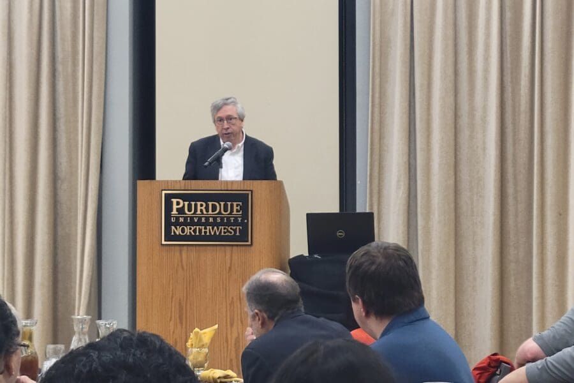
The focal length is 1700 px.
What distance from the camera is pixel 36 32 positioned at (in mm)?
10916

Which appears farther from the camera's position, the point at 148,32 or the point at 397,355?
the point at 148,32

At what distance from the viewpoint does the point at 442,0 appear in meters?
10.3

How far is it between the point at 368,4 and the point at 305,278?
3.33 m

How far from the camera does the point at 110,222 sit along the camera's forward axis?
11.0 m

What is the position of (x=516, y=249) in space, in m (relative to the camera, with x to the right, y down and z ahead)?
(1.37, 0.35, 10.15)

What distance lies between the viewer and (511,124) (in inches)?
402

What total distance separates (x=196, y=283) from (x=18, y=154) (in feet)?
12.7

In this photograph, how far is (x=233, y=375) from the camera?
6167 mm

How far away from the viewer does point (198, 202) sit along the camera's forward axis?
739 centimetres

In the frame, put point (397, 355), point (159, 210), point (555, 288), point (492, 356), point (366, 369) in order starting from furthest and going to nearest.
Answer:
point (555, 288) → point (159, 210) → point (492, 356) → point (397, 355) → point (366, 369)

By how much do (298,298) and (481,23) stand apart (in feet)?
15.1

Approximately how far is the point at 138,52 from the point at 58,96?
694mm

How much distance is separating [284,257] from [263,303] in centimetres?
225

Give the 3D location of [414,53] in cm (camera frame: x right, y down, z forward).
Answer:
(78, -84, 1036)

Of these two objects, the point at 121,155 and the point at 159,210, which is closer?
the point at 159,210

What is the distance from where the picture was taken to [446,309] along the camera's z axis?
399 inches

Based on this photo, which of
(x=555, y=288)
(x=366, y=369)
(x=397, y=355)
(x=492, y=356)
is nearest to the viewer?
(x=366, y=369)

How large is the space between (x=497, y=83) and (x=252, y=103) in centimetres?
180

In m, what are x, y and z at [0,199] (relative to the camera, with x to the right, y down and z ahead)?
(-1.83, 0.05, 10.88)

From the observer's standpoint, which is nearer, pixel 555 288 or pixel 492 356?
pixel 492 356

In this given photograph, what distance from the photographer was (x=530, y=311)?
10.1 m

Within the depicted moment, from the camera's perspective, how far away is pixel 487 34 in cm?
1022
